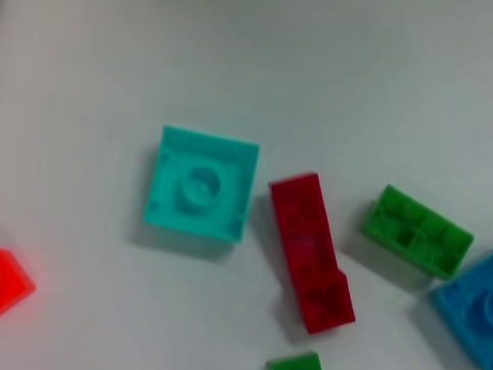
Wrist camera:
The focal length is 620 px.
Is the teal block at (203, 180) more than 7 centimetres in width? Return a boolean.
False

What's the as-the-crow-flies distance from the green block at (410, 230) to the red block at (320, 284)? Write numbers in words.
Three centimetres

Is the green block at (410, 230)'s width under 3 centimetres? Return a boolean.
True

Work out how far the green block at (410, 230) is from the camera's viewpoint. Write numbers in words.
Twenty centimetres

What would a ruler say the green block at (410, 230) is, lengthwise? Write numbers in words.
Three centimetres

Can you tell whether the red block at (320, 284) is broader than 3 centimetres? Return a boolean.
False

